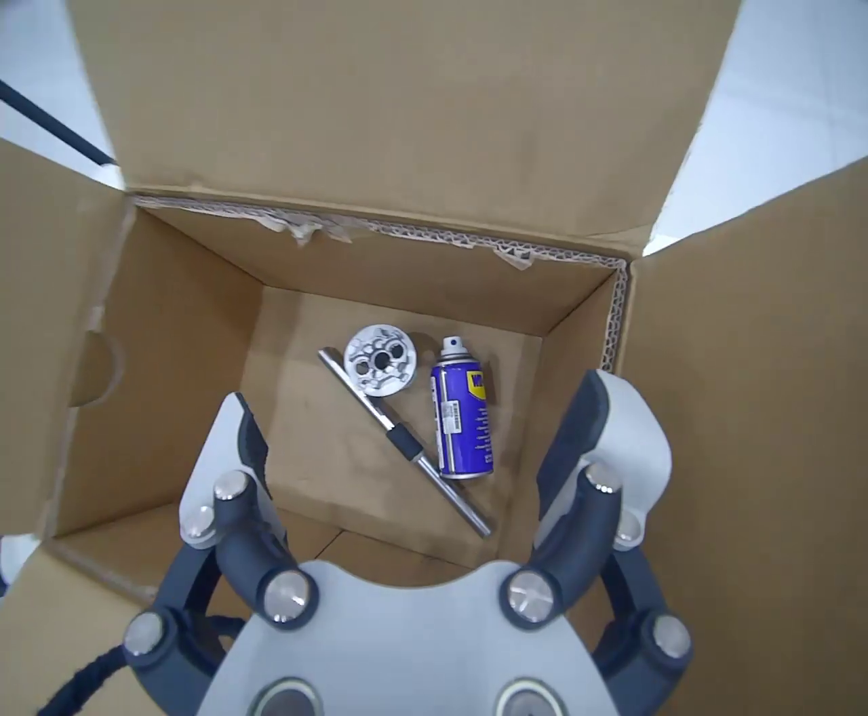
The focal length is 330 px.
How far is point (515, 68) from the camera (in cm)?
11.3
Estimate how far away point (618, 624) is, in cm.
6.8
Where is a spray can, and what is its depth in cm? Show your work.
Pixel: (465, 453)
Endpoints: (452, 336), (468, 478)
Size in the image = sqrt((468 - 452)^2 + (478 - 336)^2) = 143 px
Real size: about 11.1 cm
Depth = focal length * real size / size in the image = 330 * 11.1 / 143 = 25.6 cm
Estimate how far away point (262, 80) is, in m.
0.135
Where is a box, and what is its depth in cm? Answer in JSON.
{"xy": [480, 185], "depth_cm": 14.2}
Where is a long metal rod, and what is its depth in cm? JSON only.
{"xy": [329, 356], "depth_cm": 30.7}
